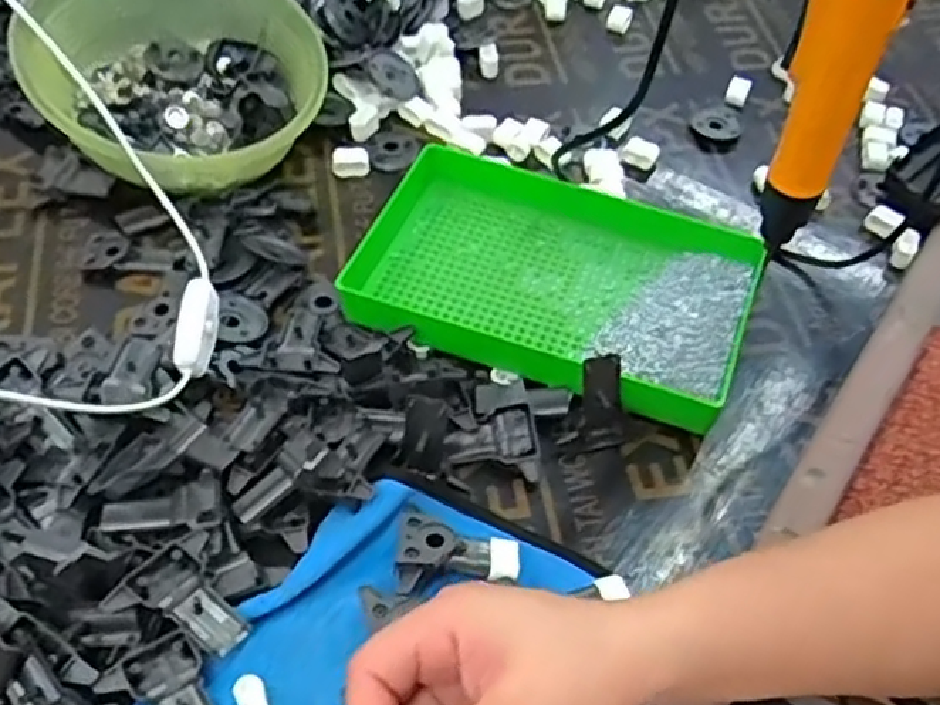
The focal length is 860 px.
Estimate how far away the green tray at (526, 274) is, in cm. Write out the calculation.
Edge pixels: (372, 224), (742, 342)
True span ≈ 25.4 cm
Span in pixels = √((742 - 372)² + (342 - 224)²) = 388 px
Depth = focal length × true span / span in pixels = 860 × 25.4 / 388 = 56.3 cm
